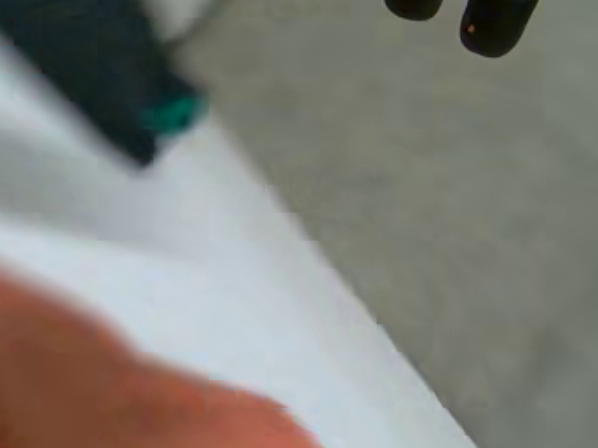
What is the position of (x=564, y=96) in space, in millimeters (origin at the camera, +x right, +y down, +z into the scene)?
(246, -120, 680)

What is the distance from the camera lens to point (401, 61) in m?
0.770

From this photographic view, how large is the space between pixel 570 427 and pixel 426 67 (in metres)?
0.378

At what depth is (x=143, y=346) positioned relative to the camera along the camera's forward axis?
341 mm

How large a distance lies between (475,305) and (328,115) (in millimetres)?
269

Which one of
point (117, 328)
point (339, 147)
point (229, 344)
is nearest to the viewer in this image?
point (117, 328)

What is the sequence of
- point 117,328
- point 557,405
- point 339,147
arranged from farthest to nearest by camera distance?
point 339,147 > point 557,405 > point 117,328

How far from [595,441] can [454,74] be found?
370 millimetres

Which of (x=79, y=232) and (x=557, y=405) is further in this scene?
(x=557, y=405)

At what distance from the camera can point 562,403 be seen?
63.2cm

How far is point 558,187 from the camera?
667 millimetres

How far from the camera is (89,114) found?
48.7cm

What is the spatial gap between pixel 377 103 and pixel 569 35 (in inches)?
7.74

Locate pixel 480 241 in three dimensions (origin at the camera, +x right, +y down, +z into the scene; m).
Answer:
(0.172, 0.016, 0.692)

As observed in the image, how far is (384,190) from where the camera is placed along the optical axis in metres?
0.750

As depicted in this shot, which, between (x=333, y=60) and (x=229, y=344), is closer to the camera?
(x=229, y=344)

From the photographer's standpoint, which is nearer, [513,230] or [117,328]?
[117,328]

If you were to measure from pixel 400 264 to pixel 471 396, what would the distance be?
5.68 inches

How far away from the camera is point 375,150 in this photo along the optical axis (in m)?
0.765

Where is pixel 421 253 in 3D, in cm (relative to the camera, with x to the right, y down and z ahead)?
(12.0, 2.9, 71.8)

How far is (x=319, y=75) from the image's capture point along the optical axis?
0.818 m

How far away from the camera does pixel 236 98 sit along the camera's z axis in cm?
87.4

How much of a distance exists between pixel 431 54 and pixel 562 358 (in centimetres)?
33.1
